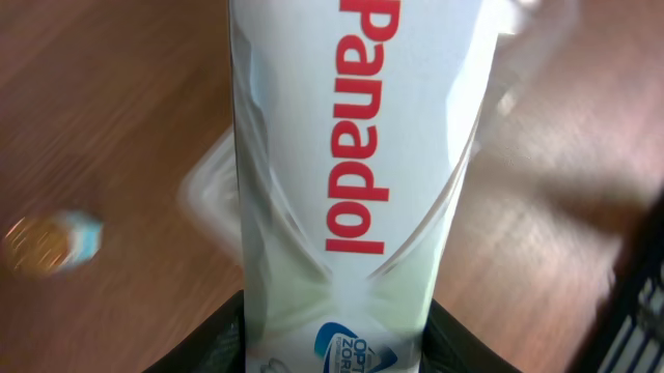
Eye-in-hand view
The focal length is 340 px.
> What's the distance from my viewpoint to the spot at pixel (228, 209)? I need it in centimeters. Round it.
Maybe 31 cm.
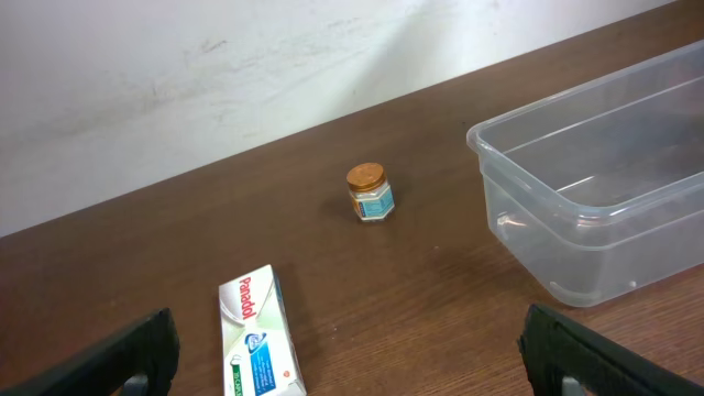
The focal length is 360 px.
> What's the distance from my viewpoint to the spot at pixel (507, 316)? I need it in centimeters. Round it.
Maybe 26 cm.
